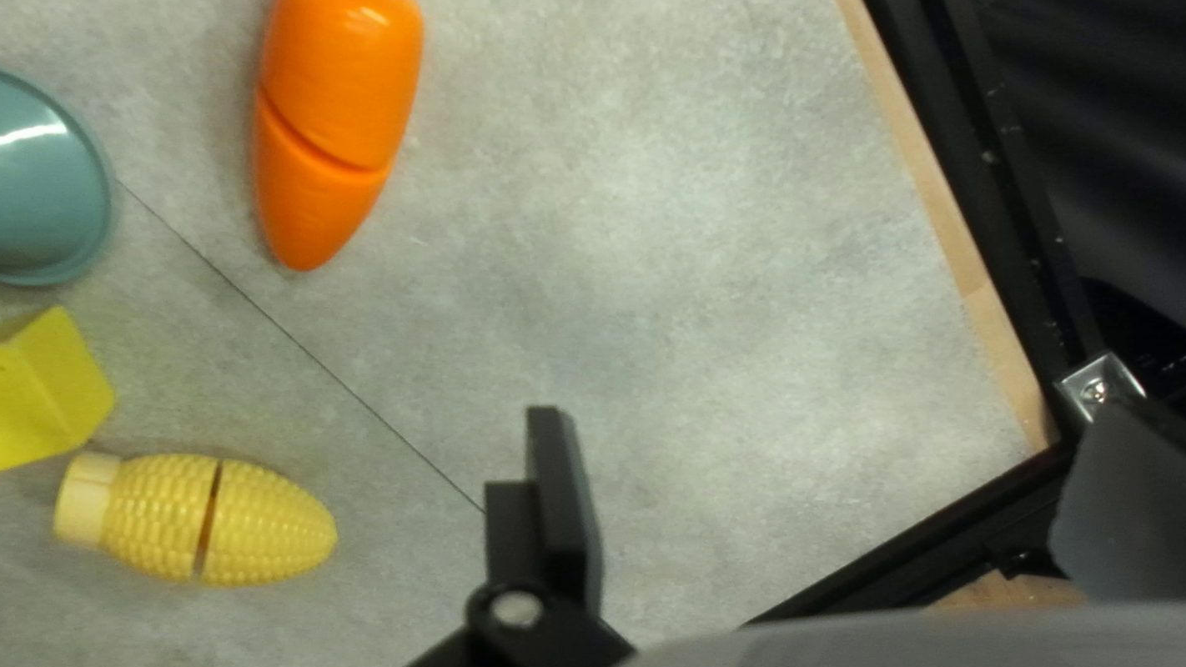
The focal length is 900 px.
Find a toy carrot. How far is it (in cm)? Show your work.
Location: (344, 45)
Edge pixels: (256, 104), (404, 126)
Span in pixels = sqrt((404 - 256)**2 + (126 - 104)**2) = 150 px
Actual span ~ 3.2 cm
Depth = focal length * actual span / span in pixels = 900 * 3.2 / 150 = 19.2 cm
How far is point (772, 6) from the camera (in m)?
0.220
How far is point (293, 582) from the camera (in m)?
0.309
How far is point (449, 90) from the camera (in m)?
0.222
